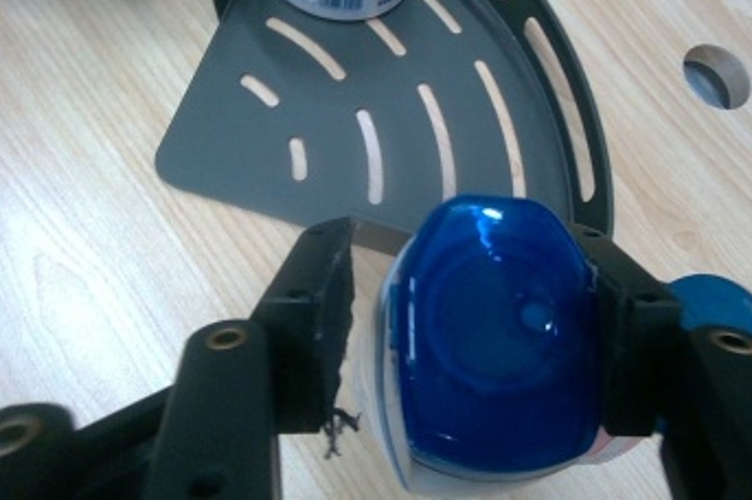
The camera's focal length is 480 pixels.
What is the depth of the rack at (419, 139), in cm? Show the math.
True span ≈ 21.5 cm
Edge pixels: (182, 97), (596, 105)
Span in the image = √((596 - 182)² + (105 - 97)²) = 414 px
Distance = focal length × true span / span in the image = 480 × 21.5 / 414 = 24.9 cm
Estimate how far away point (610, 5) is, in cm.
31.9
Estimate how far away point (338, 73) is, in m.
0.27
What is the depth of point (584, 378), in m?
0.08
